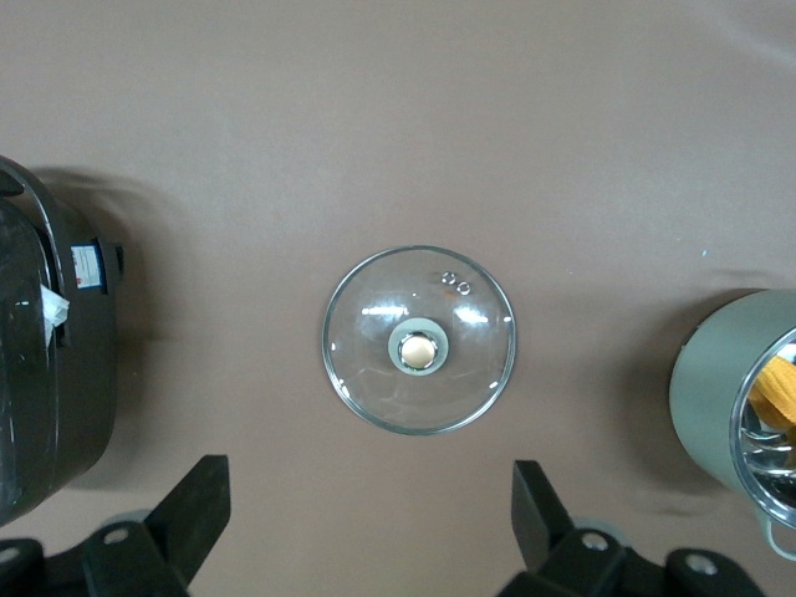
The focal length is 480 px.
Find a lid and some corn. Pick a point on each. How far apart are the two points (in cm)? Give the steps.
Lid: at (373, 372), depth ≈ 61.1 cm
Corn: at (777, 392), depth ≈ 52.3 cm
Offset across the image ≈ 44.8 cm
Depth offset = 61.1 - 52.3 = 8.8 cm
Total distance = √(offset across the image² + depth offset²) = √(44.8² + 8.8²) = 45.7 cm
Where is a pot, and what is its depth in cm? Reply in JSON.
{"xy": [717, 398], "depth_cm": 49.5}
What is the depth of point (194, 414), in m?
0.627
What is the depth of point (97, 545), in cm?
10.1
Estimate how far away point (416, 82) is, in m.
0.565
